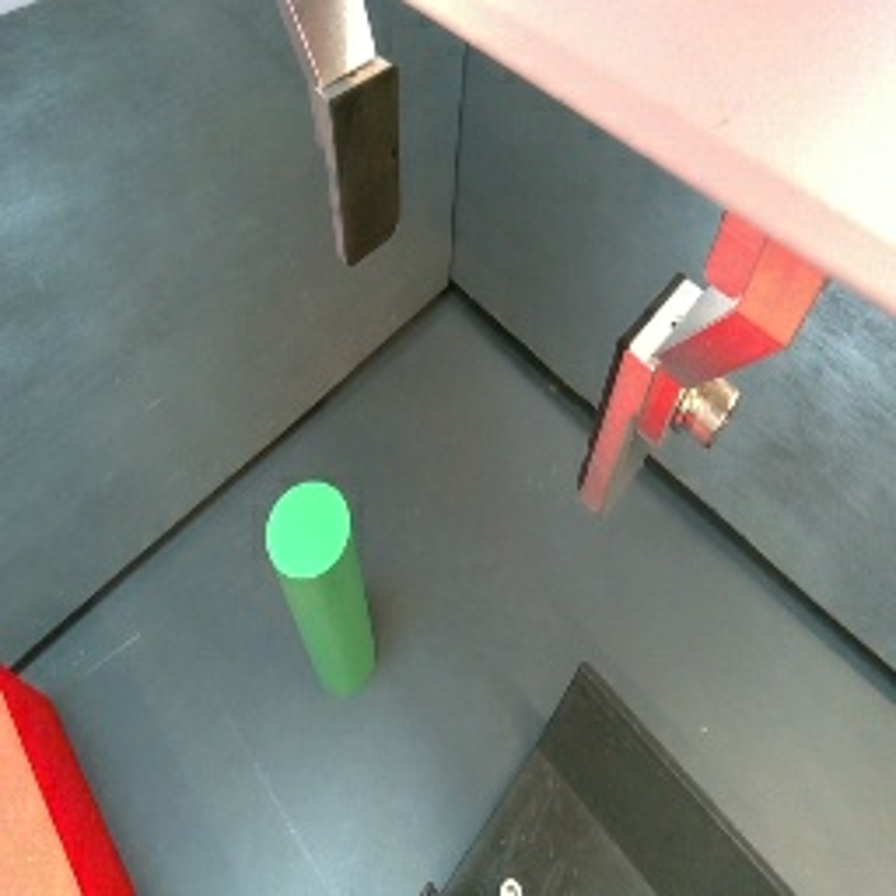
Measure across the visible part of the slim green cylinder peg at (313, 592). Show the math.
Actual size ≈ 3.2 cm
Endpoints: (284, 598), (363, 582)
Size in the image = √((363 − 284)² + (598 − 582)²) = 81 px
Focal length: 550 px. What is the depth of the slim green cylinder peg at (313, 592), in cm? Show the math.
Distance from the camera = focal length × actual size / size in the image = 550 × 3.2 / 81 = 21.7 cm
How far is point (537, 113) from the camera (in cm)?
37.5
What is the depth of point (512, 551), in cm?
31.8
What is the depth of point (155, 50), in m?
0.303
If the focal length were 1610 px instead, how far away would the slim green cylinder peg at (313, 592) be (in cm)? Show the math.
Distance from the camera = focal length × actual size / size in the image = 1610 × 3.2 / 81 = 63.6 cm
